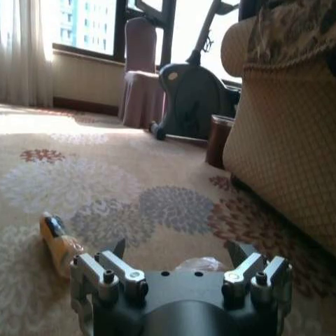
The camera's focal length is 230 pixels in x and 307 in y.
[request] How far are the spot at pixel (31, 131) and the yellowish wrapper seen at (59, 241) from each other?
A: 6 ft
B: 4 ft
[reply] B: 4 ft
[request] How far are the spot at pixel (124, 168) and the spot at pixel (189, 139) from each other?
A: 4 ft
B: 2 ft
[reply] A: 4 ft
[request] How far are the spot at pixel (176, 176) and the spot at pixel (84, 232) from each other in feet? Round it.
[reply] 2 ft
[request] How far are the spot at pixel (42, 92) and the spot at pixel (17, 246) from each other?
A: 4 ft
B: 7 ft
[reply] B: 7 ft
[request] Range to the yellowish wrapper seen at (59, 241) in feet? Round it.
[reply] 2 ft
